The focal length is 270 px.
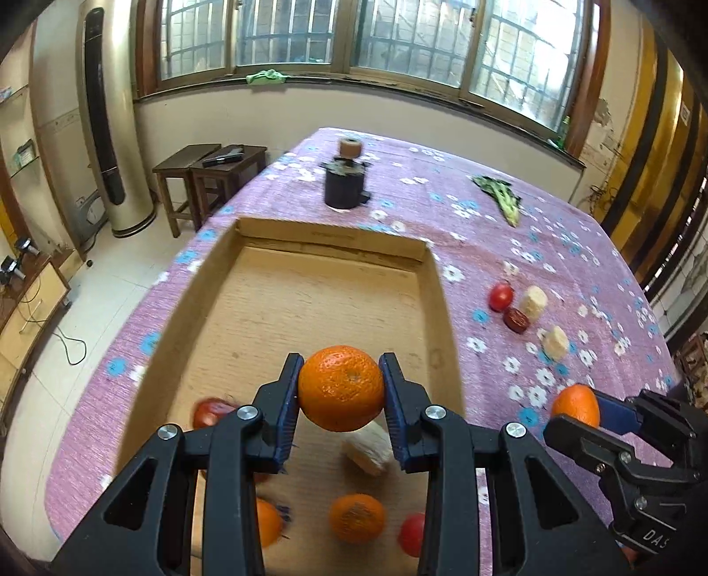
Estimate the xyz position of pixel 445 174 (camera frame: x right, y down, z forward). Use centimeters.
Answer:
(22.6, -24.9, 51.8)

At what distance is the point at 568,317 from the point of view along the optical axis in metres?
0.270

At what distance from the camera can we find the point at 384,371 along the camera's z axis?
107 millimetres

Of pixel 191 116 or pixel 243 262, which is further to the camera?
pixel 191 116

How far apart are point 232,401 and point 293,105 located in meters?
1.402

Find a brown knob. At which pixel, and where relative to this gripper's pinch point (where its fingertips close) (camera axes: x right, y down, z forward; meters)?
[350, 148], offset (0.013, -0.221, 0.194)

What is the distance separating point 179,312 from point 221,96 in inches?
60.14

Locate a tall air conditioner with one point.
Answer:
[104,115]

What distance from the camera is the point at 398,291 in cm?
26.9

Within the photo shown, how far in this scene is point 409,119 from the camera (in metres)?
1.090

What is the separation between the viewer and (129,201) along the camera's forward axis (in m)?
1.307

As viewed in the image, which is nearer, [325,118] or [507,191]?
[507,191]

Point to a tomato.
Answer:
(412, 534)

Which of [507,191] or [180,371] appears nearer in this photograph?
[180,371]

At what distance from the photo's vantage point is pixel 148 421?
133 millimetres

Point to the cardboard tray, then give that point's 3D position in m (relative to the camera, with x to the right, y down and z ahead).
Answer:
(336, 248), at (-0.004, -0.044, 0.283)

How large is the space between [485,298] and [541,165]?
4.431ft

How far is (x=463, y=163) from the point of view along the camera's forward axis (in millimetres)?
594

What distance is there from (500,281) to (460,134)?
3.734ft

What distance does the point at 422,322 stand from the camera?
0.246 m

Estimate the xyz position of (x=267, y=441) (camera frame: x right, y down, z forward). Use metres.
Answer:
(-0.022, 0.046, 0.072)
